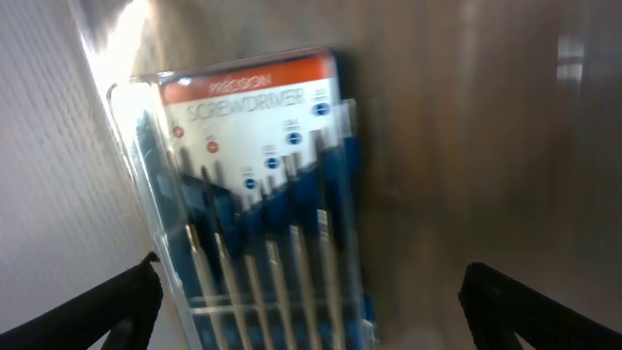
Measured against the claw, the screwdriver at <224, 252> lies left.
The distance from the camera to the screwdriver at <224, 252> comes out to 12 cm.
